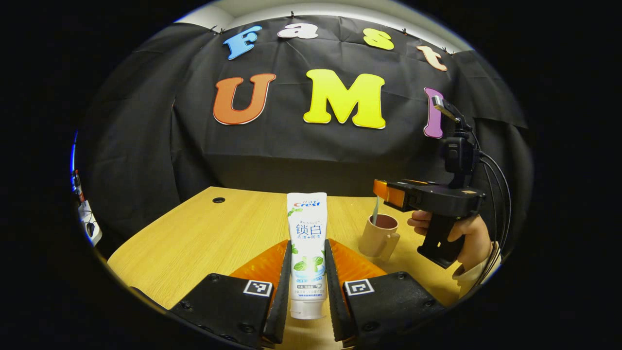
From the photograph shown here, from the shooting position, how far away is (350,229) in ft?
1.370

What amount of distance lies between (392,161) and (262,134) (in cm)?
56.4

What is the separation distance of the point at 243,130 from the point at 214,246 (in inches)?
19.57

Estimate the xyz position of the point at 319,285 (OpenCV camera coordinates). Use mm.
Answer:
(9, 99, 98)

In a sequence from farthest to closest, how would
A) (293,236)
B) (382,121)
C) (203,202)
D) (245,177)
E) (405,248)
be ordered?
1. (245,177)
2. (382,121)
3. (203,202)
4. (405,248)
5. (293,236)

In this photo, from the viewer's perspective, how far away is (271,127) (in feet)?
1.889

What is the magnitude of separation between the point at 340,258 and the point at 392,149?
2.067 feet

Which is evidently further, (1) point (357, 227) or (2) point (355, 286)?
(1) point (357, 227)

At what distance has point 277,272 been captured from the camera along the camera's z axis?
0.084 m

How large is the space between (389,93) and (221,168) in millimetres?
845

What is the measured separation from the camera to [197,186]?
612 mm

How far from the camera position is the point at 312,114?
0.566m

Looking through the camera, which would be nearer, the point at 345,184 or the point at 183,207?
the point at 183,207

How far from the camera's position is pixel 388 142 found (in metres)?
0.584

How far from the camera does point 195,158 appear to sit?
0.568 m

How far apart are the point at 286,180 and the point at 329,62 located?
62.3cm

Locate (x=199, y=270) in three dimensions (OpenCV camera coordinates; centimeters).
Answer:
(-21.7, 20.8, 19.7)

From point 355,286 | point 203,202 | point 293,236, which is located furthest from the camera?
point 203,202

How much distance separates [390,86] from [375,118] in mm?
218

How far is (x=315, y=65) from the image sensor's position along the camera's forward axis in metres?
0.501

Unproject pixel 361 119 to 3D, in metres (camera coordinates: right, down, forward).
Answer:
(0.215, -0.267, 0.562)

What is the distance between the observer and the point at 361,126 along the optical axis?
0.571m

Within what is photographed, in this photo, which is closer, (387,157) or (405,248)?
(405,248)
